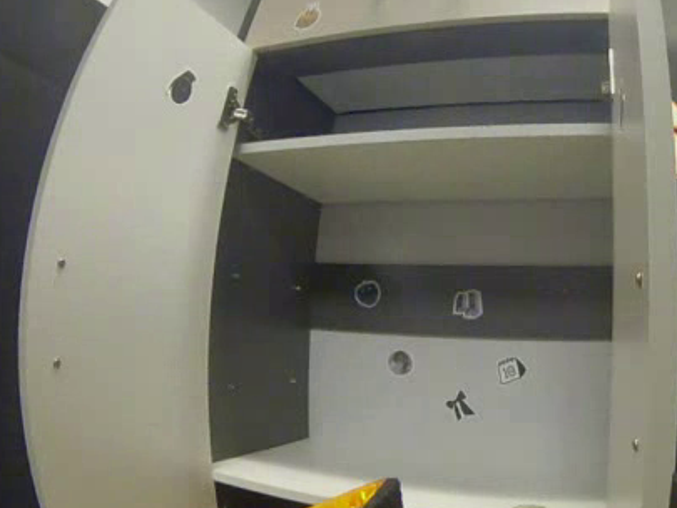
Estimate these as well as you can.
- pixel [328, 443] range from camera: 84 centimetres
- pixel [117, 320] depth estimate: 53 centimetres
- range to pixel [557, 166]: 61 centimetres
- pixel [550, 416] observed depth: 72 centimetres
